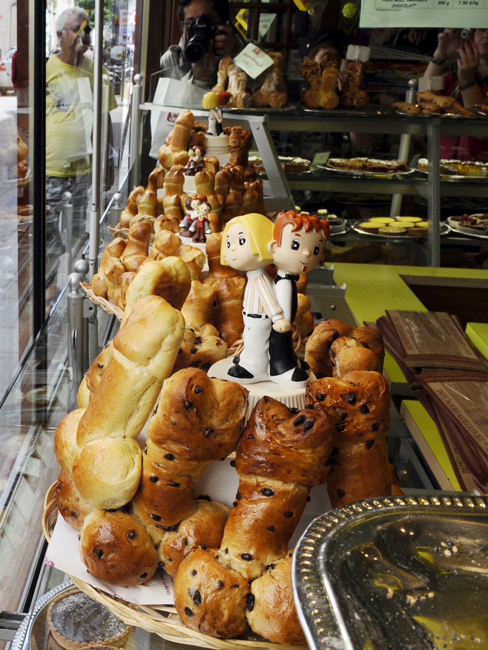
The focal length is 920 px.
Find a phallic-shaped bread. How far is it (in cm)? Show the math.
Location: (187, 442)
Edge pixels: (147, 524), (216, 380)
Apparent span = √((216 - 147)² + (524 - 380)²) = 160 px
True span ≈ 13.9 cm
Distance = focal length · true span / apparent span = 920 · 13.9 / 160 = 79.9 cm
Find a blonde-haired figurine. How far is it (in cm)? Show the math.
Location: (255, 294)
Edge pixels: (248, 215), (258, 380)
Apparent span = √((258 - 248)² + (380 - 215)²) = 165 px
True span ≈ 16.0 cm
Distance = focal length · true span / apparent span = 920 · 16.0 / 165 = 89.2 cm
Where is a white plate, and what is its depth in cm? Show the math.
Location: (399, 236)
Edge pixels: (356, 231), (450, 231)
Apparent span = 450 - 356 = 94 px
True span ≈ 24.2 cm
Distance = focal length · true span / apparent span = 920 · 24.2 / 94 = 236.9 cm
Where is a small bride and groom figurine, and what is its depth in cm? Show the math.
Location: (274, 294)
Edge pixels: (265, 380), (280, 212)
Apparent span = √((280 - 265)² + (380 - 212)²) = 169 px
True span ≈ 16.2 cm
Distance = focal length · true span / apparent span = 920 · 16.2 / 169 = 88.2 cm
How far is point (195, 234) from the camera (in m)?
1.371
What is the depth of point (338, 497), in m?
0.831
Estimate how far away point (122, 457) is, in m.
0.820
